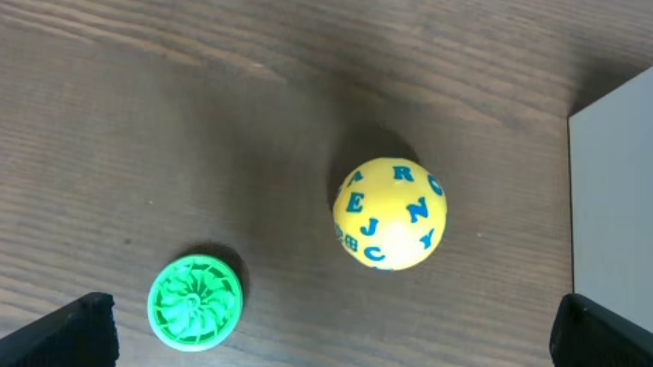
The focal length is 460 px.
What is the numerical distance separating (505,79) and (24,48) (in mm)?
346

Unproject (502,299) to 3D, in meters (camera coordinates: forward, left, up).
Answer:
(0.303, -0.115, -0.076)

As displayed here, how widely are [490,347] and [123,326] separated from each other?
22.6 centimetres

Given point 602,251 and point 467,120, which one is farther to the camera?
point 467,120

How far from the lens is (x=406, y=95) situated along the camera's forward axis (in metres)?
0.331

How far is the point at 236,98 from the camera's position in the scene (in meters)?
0.317

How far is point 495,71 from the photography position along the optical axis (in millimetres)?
344

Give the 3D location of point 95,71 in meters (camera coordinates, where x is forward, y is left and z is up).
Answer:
(0.311, 0.159, 0.077)

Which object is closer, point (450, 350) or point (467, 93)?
point (450, 350)

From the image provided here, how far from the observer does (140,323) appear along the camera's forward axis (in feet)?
0.906

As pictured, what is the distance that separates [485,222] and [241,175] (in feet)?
0.552

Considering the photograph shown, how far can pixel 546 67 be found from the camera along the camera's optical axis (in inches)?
13.76

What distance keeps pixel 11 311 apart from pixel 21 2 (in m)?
0.212

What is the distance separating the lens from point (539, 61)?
1.150 feet

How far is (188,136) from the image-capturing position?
0.307 m

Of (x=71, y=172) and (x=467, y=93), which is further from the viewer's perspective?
(x=467, y=93)

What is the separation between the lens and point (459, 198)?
31.7 centimetres

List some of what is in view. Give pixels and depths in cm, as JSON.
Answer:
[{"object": "green disc", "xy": [193, 304], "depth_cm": 25.9}]
